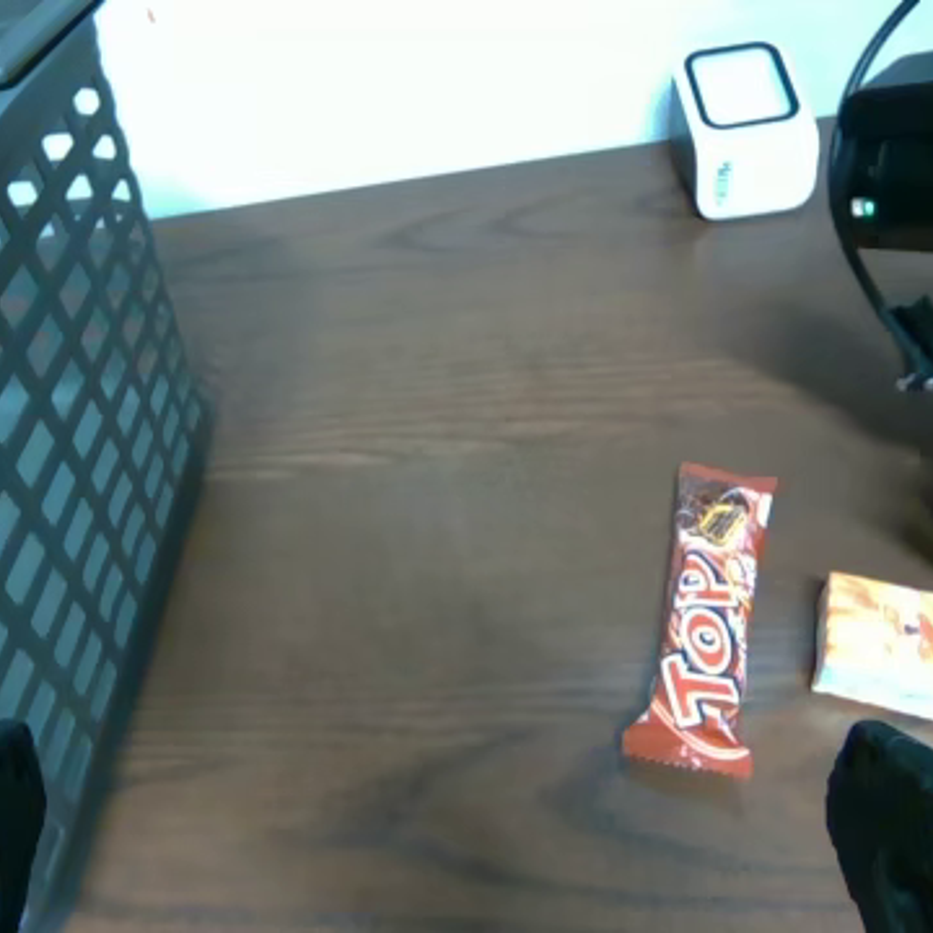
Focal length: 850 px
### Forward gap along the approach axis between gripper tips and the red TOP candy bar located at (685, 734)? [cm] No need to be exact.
20 cm.

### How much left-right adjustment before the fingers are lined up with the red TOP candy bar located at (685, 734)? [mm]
Right 111 mm.

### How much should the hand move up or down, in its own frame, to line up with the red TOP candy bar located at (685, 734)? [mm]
Down 191 mm.

